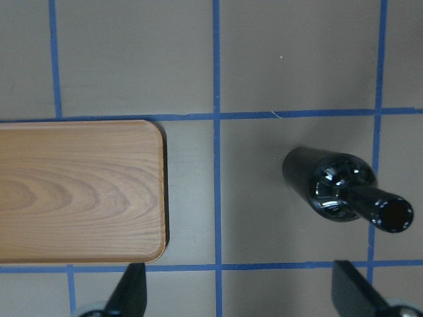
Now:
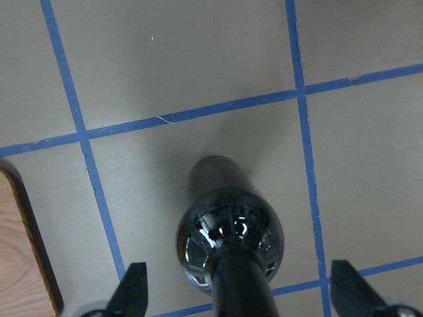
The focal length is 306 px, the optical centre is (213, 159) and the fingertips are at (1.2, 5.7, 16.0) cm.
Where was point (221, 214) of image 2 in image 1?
[340, 166]
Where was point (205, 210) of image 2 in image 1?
[327, 166]
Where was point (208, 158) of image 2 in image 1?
[302, 147]
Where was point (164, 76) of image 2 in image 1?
[282, 84]
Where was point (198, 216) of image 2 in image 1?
[323, 169]
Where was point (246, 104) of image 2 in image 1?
[336, 114]
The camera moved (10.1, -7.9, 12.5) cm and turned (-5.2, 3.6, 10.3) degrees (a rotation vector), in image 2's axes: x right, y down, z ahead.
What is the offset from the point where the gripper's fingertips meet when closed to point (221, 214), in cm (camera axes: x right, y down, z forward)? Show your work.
In image 1: (340, 166)
Lens distortion: small
Without the rotation = (340, 166) rotated by (5.2, -3.6, -10.3) degrees = (315, 118)
Disparity in y = 118 − 214 = -96 px
Pixels from centre = 118 − 159 = -41 px
Depth = (focal length × move down − pixels from centre × move ahead) ÷ disparity = (306 × (-7.9) − (-41) × 12.5) ÷ (-96) = (-2417.4 − (-512.5)) ÷ (-96) = -1904.9 ÷ (-96) = 19.8 cm
Right of the camera = (x − centre x) × depth ÷ focal length = (221 − 213) × 19.8 ÷ 306 = 0.5 cm
Down from the camera = (y − centre y) × depth ÷ focal length = (214 − 159) × 19.8 ÷ 306 = 3.6 cm
Offset = (right, down, depth) − fingertips = (0.5, 3.6, 19.8) − (1.2, 5.7, 16.0) = (-0.7, -2.1, 3.8) cm
If I closed now, would that point be between the fingertips? no
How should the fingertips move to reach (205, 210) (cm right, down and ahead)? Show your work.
In image 1: (327, 166)
Lens distortion: small
Without the rotation = (327, 166) rotated by (5.2, -3.6, -10.3) degrees = (303, 120)
Disparity in x = 303 − 205 = 98 px
Pixels from centre = 303 − 213 = 90 px
Depth = (focal length × move right − pixels from centre × move ahead) ÷ disparity = (306 × 10.1 − 90 × 12.5) ÷ 98 = (3090.6 − 1125) ÷ 98 = 1965.6 ÷ 98 = 20.1 cm
Right of the camera = (x − centre x) × depth ÷ focal length = (205 − 213) × 20.1 ÷ 306 = -0.5 cm
Down from the camera = (y − centre y) × depth ÷ focal length = (210 − 159) × 20.1 ÷ 306 = 3.4 cm
Offset = (right, down, depth) − fingertips = (-0.5, 3.4, 20.1) − (1.2, 5.7, 16.0) = (-1.7, -2.3, 4.1) cm
If I closed now, would that point be between the fingertips? no
